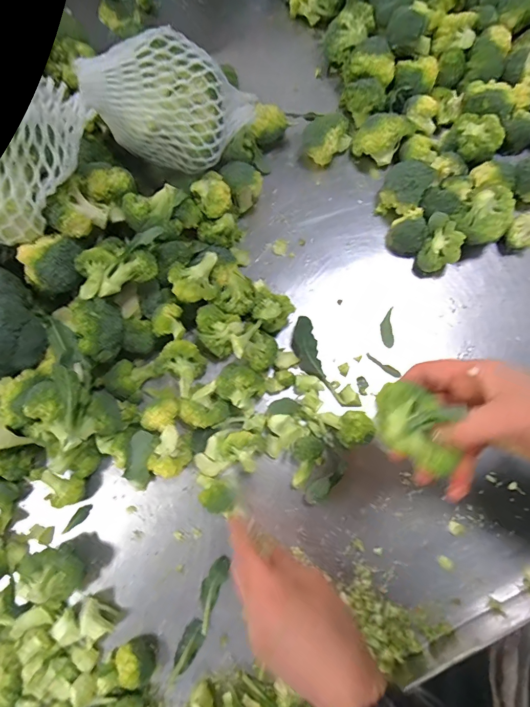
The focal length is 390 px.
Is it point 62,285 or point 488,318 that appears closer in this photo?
point 62,285

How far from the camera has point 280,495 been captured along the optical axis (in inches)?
16.31

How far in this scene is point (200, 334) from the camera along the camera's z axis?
422mm

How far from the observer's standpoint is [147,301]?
16.54 inches

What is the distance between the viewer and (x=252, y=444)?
1.326 feet

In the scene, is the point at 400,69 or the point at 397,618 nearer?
the point at 397,618

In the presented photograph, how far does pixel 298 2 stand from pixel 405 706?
2.486 ft

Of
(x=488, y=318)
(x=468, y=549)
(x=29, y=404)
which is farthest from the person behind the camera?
(x=488, y=318)

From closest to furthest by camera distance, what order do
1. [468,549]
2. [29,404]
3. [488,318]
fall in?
1. [29,404]
2. [468,549]
3. [488,318]

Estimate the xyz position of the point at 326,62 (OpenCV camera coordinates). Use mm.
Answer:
(82, -389, 520)

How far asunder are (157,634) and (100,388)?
0.840ft

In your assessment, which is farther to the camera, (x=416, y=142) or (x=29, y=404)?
(x=416, y=142)

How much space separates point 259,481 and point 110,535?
167 mm

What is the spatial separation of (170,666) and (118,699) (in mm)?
51

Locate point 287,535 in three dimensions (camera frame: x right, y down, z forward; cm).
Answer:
(2.4, 18.9, 40.4)

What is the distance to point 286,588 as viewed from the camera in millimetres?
288

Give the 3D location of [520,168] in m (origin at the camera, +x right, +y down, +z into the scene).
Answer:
(0.298, -0.216, 0.456)

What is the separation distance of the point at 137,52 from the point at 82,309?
9.52 inches

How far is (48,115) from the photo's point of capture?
308 millimetres

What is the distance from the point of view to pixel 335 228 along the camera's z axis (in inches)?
19.12

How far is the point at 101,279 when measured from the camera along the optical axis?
1.195 feet

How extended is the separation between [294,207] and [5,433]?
407 millimetres

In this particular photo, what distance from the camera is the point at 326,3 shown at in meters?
0.515
